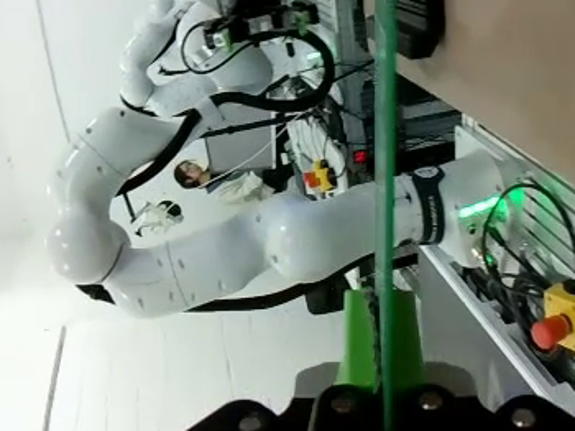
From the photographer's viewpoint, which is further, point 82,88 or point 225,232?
point 82,88

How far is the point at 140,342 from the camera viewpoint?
3.882 metres

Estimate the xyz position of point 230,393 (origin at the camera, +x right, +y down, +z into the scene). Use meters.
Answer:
(-0.352, 1.063, 3.426)

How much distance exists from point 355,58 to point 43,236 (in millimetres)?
4227

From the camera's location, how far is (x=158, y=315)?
0.902m

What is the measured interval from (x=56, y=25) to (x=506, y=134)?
15.743 feet

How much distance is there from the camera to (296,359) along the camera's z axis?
3614 millimetres

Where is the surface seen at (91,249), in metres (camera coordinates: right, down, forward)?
(-0.292, 0.053, 0.847)

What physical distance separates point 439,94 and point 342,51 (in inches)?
50.08

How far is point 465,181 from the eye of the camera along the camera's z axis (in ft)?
2.969

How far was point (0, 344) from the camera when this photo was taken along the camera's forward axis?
3960 mm

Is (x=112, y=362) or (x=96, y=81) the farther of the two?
(x=96, y=81)

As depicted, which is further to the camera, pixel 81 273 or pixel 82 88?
pixel 82 88

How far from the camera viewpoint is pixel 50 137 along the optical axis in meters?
4.994

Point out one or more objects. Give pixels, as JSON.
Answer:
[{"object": "PCB", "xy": [385, 147]}]

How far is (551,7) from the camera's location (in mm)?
450

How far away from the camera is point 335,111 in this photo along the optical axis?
204.8 cm

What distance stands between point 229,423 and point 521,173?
2.743 ft
